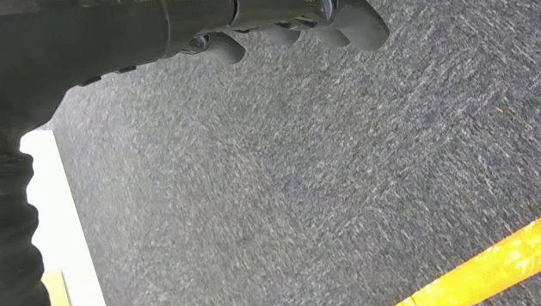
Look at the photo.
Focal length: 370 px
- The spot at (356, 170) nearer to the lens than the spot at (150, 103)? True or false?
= True.
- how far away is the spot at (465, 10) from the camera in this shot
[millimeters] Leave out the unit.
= 528
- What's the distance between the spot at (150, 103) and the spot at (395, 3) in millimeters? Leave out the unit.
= 843
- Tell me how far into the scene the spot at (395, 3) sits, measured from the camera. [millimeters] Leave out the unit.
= 605
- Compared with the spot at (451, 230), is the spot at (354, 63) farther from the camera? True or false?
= True.
